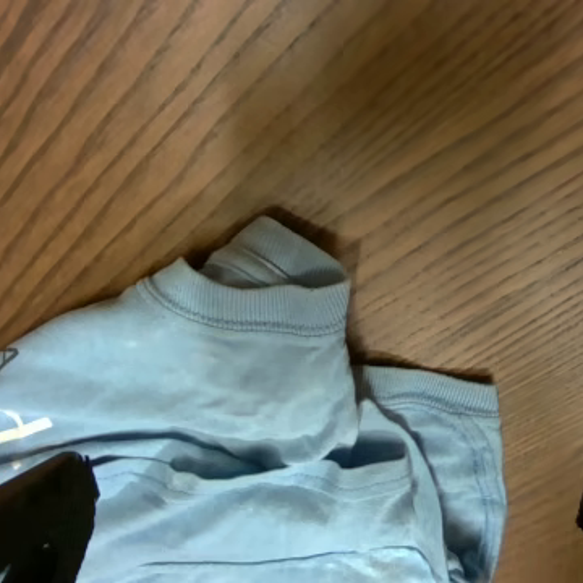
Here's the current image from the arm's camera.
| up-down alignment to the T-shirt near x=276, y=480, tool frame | down by 11 centimetres |
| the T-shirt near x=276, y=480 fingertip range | 16 centimetres |
